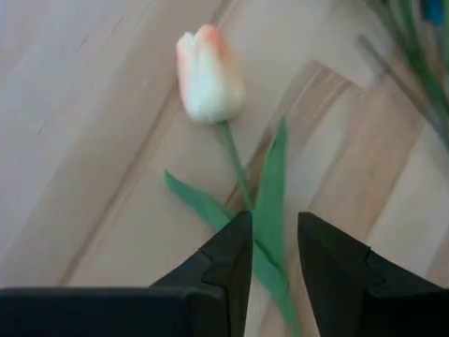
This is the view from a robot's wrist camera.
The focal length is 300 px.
(1) how long the pale tulip is in cm? Digits only.
Solution: 4.2
(2) Could you tell me whether the pale tulip would fit into a gap 1 centimetre wide? (Y/N)
Solution: N
(3) Out of the stem at pixel (228, 139) and the pale tulip, which one is the farther away?
Solution: stem
